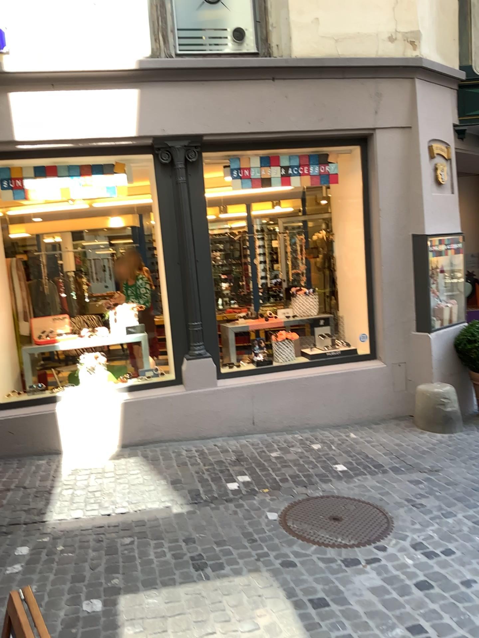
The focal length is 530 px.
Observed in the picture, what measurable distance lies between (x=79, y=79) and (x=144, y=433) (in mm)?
3133

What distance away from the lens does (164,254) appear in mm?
4934

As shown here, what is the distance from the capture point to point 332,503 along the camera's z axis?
3.66m

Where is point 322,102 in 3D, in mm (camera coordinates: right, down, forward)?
(760, -2010, 4977)

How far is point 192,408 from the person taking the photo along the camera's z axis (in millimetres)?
4984

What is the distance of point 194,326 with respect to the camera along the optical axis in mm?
4992

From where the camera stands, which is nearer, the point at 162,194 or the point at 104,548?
the point at 104,548

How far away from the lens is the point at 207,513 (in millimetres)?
3586

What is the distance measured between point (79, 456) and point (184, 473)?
3.47ft

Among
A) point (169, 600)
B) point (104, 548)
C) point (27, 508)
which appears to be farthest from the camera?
point (27, 508)

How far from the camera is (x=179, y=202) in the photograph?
4.83 meters

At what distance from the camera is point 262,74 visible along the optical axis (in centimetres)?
479

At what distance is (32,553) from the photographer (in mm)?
3123

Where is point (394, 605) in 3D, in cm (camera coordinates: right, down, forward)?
(73, 136, 252)

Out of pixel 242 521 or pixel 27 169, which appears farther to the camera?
pixel 27 169

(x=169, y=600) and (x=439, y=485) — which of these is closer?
(x=169, y=600)

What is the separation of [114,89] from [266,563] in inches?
151

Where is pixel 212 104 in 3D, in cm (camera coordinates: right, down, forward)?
(-25, -189, 473)

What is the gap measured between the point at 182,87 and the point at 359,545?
3869 mm

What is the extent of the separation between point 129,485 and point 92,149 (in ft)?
9.27

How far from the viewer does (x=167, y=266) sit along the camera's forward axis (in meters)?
4.94

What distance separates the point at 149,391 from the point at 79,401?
626mm

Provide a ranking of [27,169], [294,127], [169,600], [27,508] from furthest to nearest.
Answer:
[294,127] → [27,169] → [27,508] → [169,600]
